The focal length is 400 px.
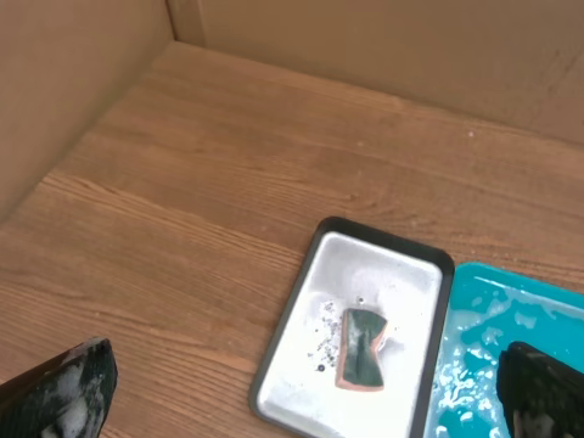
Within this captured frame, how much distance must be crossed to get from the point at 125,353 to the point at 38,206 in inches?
11.17

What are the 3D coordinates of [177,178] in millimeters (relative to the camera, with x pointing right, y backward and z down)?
(-181, -634, -65)

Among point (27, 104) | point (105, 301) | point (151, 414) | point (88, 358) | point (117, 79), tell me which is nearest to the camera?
point (88, 358)

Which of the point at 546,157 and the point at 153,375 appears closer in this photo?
the point at 153,375

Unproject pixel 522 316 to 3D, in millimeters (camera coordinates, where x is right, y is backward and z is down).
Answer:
(300, -498, 127)

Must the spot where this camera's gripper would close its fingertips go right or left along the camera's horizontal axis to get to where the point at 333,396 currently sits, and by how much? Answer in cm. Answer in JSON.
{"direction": "right", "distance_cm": 4.6}

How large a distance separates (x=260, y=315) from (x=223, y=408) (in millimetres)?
116

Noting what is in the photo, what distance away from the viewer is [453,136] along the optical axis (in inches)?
26.61

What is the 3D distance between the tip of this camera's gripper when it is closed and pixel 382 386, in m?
0.40

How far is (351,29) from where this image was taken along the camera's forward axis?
0.68 m

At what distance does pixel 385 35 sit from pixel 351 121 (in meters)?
0.15

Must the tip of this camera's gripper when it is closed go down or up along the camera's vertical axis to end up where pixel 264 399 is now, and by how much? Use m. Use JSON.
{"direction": "down", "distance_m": 0.172}

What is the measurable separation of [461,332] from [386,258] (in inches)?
5.26

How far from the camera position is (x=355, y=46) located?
697mm

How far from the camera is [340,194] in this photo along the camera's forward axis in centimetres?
61.3

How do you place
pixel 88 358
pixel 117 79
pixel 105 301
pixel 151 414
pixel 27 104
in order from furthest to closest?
pixel 117 79
pixel 27 104
pixel 105 301
pixel 151 414
pixel 88 358

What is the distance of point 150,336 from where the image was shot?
50.1 centimetres

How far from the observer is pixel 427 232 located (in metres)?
0.57

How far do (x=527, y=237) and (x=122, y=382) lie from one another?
0.58m

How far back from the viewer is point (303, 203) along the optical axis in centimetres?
60.4

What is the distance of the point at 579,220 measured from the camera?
581 millimetres

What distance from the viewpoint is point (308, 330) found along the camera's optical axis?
49.3 centimetres

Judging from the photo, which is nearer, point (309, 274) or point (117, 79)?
point (309, 274)

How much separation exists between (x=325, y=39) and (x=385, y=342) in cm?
53.1

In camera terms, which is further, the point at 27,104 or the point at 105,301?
the point at 27,104

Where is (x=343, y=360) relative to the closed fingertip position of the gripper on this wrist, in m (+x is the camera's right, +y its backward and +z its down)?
(0.058, -0.365, 0.132)

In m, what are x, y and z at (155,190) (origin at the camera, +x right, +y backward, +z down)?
(-0.212, -0.622, -0.044)
